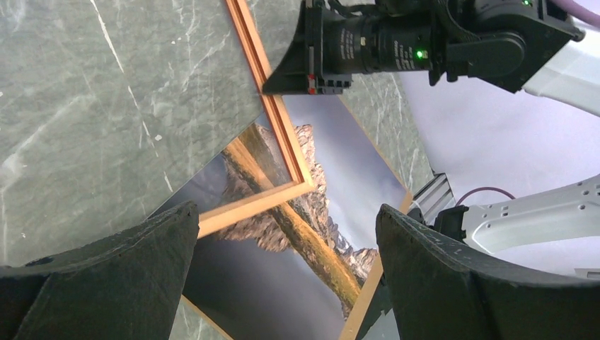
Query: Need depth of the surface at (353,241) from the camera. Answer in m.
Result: 0.487
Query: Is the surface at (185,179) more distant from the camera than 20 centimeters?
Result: yep
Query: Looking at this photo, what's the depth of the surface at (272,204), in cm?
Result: 40.3
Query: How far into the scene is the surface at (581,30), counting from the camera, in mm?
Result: 224
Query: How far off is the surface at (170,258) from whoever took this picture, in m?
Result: 0.115
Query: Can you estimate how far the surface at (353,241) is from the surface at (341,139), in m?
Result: 0.171
